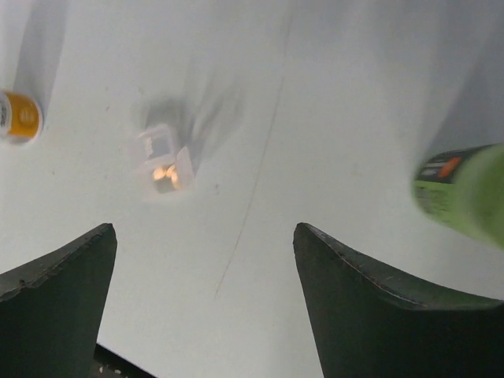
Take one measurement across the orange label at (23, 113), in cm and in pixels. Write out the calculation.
Actual size ≈ 3.8 cm
Opposite edges: (22, 96), (25, 136)
Size in pixels = √((25 - 22)² + (136 - 96)²) = 40 px
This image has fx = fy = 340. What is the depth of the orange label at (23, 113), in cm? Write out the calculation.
Depth = focal length · actual size / size in pixels = 340 · 3.8 / 40 = 32.3 cm
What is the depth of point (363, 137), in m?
0.243
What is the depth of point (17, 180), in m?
0.351
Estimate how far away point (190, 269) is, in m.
0.292
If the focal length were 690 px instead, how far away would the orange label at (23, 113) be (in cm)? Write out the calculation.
Depth = focal length · actual size / size in pixels = 690 · 3.8 / 40 = 65.5 cm
